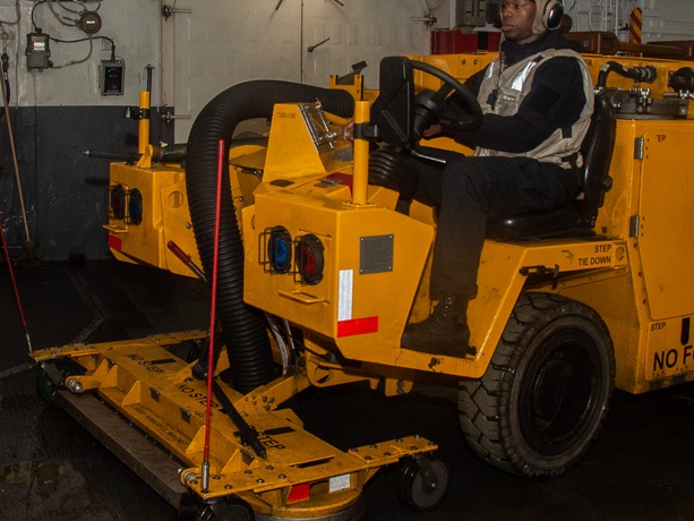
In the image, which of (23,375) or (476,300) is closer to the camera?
(476,300)

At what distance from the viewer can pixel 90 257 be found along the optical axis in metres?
10.7

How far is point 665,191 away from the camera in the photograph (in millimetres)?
5163

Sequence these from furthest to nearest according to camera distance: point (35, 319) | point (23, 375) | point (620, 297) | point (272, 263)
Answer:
point (35, 319)
point (23, 375)
point (620, 297)
point (272, 263)

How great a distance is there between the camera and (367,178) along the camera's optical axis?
13.9 feet

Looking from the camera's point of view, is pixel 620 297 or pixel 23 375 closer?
pixel 620 297

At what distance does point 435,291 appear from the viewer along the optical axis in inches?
179

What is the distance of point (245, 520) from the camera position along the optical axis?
4174mm

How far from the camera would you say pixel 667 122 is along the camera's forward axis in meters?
5.17

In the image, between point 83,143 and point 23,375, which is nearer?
point 23,375

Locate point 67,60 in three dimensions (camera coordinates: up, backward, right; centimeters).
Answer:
(195, -1028, -273)

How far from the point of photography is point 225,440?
14.6ft

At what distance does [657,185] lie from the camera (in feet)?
16.8

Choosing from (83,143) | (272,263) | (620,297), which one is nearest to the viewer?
(272,263)

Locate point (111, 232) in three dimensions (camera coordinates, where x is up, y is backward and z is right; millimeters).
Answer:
(148, -5632, -1253)

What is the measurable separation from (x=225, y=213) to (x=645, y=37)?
9390 mm

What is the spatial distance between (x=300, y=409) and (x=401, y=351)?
1.85m

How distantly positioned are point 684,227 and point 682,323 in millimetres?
507

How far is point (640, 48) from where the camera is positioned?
6233 mm

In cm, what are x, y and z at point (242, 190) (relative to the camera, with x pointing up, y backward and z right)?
(35, -534, -53)

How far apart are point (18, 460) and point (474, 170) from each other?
263 centimetres

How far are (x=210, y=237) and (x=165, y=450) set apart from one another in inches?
38.6

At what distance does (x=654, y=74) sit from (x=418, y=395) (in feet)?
7.57
